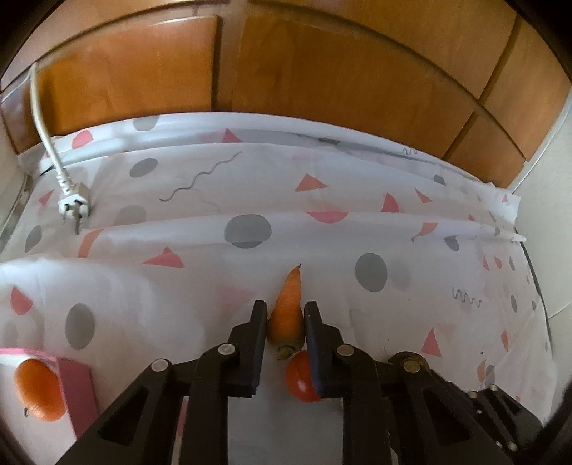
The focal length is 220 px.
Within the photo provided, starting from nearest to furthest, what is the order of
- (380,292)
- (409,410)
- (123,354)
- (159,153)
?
(409,410), (123,354), (380,292), (159,153)

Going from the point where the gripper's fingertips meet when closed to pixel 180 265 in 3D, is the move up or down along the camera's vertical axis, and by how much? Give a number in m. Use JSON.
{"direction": "up", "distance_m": 0.025}

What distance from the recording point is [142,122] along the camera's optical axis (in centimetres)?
16.3

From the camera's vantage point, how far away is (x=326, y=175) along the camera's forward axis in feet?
0.68

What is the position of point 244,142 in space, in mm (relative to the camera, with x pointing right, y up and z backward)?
(-40, 109, -203)

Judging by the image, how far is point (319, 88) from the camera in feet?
0.67

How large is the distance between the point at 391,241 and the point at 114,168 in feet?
0.91

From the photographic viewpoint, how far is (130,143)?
0.573 ft

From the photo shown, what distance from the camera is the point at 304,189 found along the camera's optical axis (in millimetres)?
192

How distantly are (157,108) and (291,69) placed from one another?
158mm

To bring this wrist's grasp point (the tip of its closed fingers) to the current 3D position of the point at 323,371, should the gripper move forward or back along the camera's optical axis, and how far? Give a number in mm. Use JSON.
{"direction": "back", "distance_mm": 59}

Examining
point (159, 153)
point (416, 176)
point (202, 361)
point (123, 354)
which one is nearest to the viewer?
point (202, 361)

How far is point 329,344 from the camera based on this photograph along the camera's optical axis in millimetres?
84

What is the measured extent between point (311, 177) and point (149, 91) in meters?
0.21

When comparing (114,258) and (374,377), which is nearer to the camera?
(374,377)

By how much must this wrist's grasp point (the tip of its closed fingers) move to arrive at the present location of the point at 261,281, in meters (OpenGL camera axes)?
(-0.014, 0.014, -0.008)

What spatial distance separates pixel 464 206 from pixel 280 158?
0.30 m

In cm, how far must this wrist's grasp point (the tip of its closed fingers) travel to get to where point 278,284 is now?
1.6

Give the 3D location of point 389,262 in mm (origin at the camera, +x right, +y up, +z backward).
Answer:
(89, -11, -171)

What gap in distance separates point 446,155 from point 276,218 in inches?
14.62

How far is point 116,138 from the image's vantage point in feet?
0.54

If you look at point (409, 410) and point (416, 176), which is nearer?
point (409, 410)

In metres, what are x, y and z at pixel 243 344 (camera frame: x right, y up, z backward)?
(-0.017, -0.040, -0.085)

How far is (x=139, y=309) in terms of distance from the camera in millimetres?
105

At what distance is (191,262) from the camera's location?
0.416 ft

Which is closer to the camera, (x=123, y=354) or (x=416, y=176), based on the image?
(x=123, y=354)

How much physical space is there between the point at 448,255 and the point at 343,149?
17.8 cm
